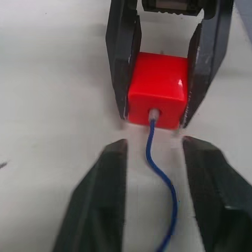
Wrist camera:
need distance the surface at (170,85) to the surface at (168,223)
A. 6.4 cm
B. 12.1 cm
A.
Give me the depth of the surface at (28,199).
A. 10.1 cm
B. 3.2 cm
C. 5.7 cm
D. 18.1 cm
A.
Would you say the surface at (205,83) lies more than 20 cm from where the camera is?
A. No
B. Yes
A.
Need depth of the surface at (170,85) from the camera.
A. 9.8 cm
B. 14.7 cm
A.
